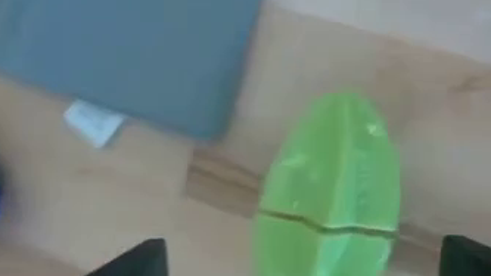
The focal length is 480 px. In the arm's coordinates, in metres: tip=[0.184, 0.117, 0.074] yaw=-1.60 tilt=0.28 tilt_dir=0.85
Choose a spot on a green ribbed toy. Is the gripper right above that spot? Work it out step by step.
Green ribbed toy: pixel (325, 226)
Where the gripper would land: (327, 197)
Gap right in the image ≈ 0.000 m
Gap up in the image ≈ -0.010 m
Image right, in the arm's axes = (cos(yaw), sin(yaw)) = (cos(-1.60), sin(-1.60)) = (-0.029, -1.000)
Image up, in the arm's axes = (-sin(yaw), cos(yaw)) = (1.000, -0.029)
Move = gap right × image right + gap up × image up = 0.000 × (-0.029, -1.000) + (-0.010) × (1.000, -0.029) = (-0.010, 0.000) m
New position = tip + move = (0.184, 0.117) + (-0.010, 0.000) = (0.174, 0.117) m
Length of the move = √((-0.010)² + 0.000²) = 0.010 m
Lined up (within 0.02 m)? 0.010 < 0.02, so yes
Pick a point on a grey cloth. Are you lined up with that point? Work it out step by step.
Grey cloth: pixel (115, 6)
Where the gripper would land: (327, 197)
Gap right in the image ≈ -0.088 m
Gap up in the image ≈ 0.068 m
Image right, in the arm's axes = (cos(yaw), sin(yaw)) = (cos(-1.60), sin(-1.60)) = (-0.029, -1.000)
Image up, in the arm's axes = (-sin(yaw), cos(yaw)) = (1.000, -0.029)
Move = gap right × image right + gap up × image up = -0.088 × (-0.029, -1.000) + 0.068 × (1.000, -0.029) = (0.071, 0.086) m
New position = tip + move = (0.184, 0.117) + (0.071, 0.086) = (0.255, 0.203) m
Length of the move = √(0.071² + 0.086²) = 0.112 m
Lined up (within 0.02 m)? 0.112 ≥ 0.02, so no
